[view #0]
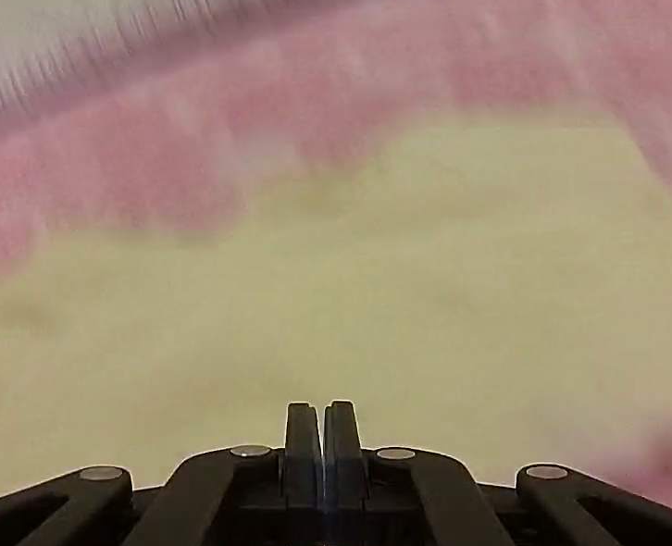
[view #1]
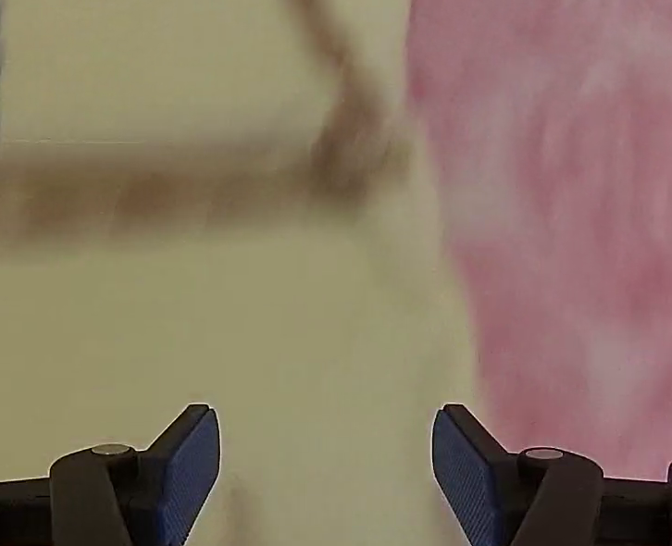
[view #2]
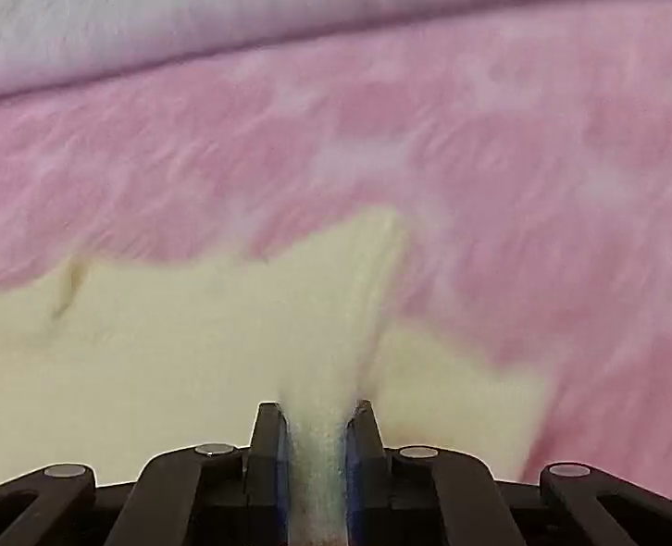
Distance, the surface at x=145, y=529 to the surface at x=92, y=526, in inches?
0.6
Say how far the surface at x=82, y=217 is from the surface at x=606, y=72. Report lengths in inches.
17.4
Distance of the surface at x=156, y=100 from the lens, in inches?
27.8
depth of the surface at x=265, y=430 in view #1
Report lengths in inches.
7.9
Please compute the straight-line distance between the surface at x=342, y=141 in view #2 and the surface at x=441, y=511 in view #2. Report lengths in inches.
18.0
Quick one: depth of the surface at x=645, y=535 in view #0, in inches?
3.1
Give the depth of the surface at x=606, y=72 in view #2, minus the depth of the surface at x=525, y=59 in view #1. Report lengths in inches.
9.1
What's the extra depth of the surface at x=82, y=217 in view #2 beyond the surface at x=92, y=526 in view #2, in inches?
17.9
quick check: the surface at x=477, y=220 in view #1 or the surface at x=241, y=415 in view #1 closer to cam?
surface at x=241, y=415 in view #1
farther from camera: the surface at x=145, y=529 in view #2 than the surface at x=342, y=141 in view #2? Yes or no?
No
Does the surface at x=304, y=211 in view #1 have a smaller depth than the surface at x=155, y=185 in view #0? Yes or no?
Yes
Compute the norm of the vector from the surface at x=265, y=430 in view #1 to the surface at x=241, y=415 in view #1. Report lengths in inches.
0.3
